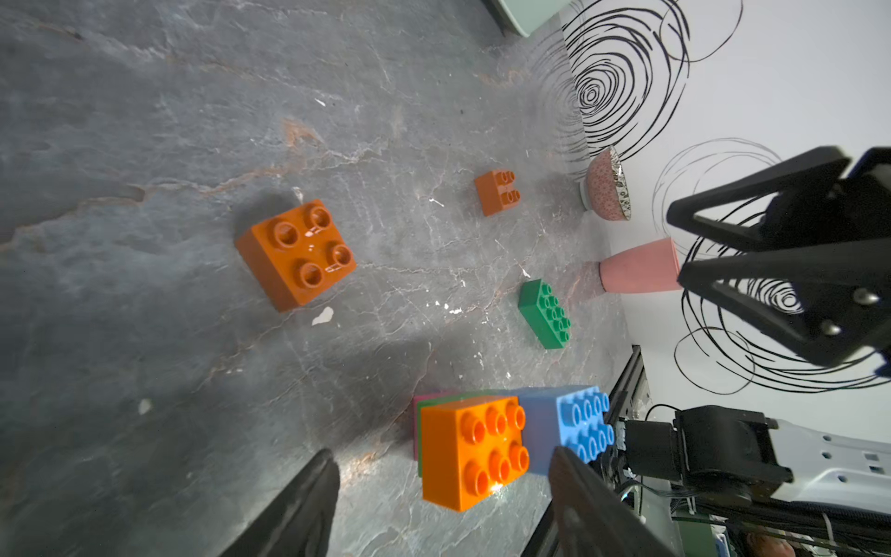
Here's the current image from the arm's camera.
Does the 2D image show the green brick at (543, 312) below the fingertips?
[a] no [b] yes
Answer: a
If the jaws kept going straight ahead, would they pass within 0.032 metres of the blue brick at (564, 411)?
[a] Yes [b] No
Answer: b
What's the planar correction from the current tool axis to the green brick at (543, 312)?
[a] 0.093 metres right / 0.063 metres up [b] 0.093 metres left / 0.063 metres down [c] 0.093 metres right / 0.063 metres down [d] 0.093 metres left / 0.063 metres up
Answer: c
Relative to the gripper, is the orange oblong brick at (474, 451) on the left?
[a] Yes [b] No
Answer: b
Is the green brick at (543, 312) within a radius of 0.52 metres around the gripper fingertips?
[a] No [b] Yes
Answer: b
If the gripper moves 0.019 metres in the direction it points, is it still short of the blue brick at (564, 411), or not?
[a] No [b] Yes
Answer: b
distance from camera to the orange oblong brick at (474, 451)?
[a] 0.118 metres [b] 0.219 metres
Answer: a
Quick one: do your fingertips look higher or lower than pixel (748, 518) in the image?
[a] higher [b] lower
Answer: a
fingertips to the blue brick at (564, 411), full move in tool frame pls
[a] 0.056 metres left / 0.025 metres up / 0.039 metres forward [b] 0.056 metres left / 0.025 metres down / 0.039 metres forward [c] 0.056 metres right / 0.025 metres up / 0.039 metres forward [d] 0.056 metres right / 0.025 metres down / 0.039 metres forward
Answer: d
